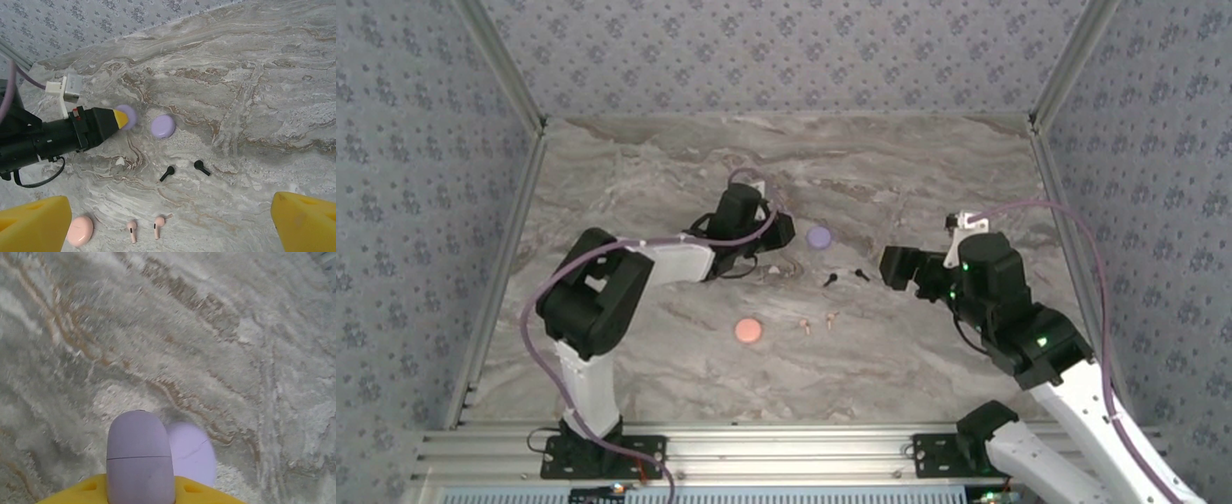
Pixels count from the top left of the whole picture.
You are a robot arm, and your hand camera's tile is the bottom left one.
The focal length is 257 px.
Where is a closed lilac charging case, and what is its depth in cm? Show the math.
Location: (140, 474)
Edges: (106, 481), (174, 481)
Size in the image = 174 - 106 = 68 px
Physical size ≈ 1.8 cm
Distance from the camera = focal length * physical size / size in the image = 257 * 1.8 / 68 = 6.8 cm
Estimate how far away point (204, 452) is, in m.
0.164
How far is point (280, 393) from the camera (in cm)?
28.4
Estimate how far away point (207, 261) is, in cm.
25.8
